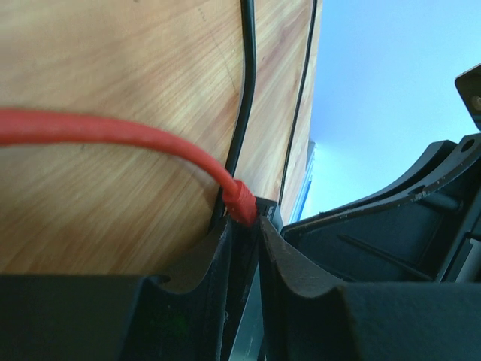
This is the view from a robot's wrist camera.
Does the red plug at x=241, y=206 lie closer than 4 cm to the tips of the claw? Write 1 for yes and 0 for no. 1
